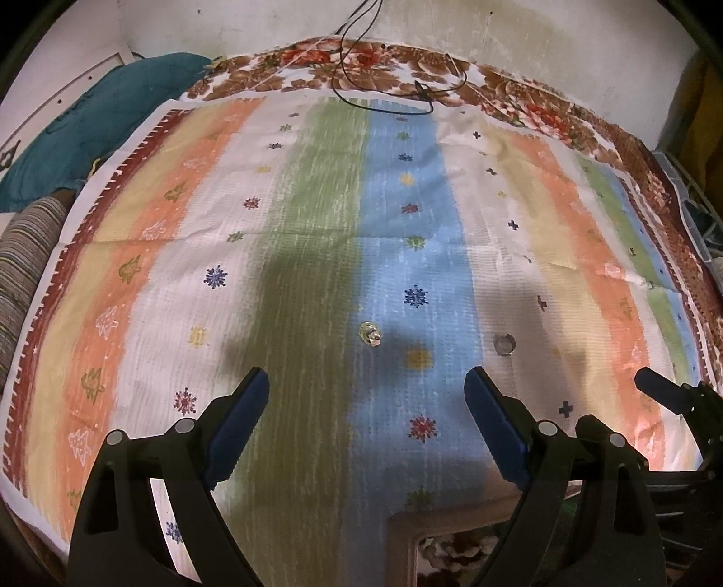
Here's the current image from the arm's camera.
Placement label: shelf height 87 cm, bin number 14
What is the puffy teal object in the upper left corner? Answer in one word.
Pillow

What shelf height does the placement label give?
The label gives a shelf height of 87 cm.

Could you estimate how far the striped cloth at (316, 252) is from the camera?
~26.4cm

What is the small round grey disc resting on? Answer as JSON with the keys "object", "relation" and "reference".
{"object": "small round grey disc", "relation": "on", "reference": "striped cloth"}

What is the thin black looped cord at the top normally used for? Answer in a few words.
Carrying power or signals

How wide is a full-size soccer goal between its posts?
A full-size soccer goal is 7.32 metres wide between its posts.

